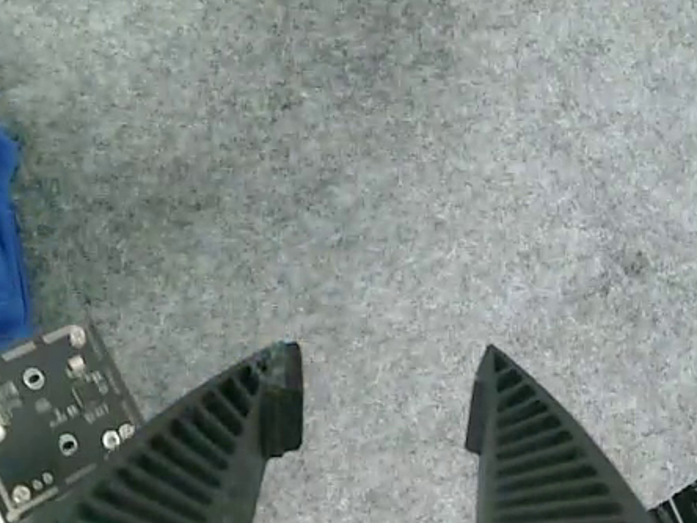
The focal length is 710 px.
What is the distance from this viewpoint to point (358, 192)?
30.2 centimetres

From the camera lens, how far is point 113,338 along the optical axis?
28.2 cm

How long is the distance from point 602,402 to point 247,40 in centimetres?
22.3

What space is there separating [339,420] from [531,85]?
171 millimetres

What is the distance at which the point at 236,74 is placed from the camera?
0.29 meters

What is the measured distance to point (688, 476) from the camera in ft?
1.08

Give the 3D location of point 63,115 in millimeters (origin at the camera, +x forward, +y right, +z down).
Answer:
(279, -112, -58)

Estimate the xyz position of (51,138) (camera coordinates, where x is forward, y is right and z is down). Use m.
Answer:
(0.278, -0.117, -0.048)

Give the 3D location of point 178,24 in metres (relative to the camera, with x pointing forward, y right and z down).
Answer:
(0.288, -0.069, -0.097)

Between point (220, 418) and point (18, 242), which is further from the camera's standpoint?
point (18, 242)

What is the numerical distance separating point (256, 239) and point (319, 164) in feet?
0.14

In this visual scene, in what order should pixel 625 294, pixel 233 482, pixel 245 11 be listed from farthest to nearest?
pixel 625 294
pixel 245 11
pixel 233 482

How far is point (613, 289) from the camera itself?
12.79 inches

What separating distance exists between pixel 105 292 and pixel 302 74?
12.0 cm

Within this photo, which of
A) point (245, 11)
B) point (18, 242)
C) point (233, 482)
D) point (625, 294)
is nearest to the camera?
point (233, 482)

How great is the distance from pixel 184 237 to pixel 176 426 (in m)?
0.19

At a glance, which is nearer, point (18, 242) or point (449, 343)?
point (18, 242)

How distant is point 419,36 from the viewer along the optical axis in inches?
12.14

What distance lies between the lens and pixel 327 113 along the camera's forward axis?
300 mm

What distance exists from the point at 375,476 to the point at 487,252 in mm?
108

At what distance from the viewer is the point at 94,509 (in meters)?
0.09

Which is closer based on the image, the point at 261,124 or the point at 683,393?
the point at 261,124

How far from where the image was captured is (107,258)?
282 millimetres
